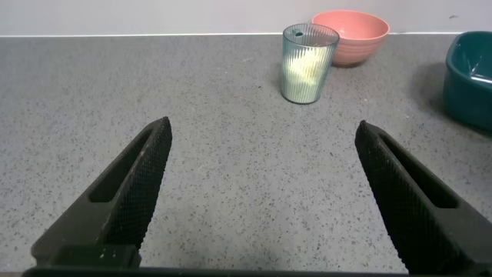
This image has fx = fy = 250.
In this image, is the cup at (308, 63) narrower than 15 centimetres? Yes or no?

Yes

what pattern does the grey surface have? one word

speckled

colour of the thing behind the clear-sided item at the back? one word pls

pink

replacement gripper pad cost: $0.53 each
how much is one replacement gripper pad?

$0.53

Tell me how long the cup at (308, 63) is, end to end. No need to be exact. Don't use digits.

Thirteen centimetres

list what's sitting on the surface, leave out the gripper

tumbler, bowl, container at the edge

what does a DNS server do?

It translates domain names into IP addresses.

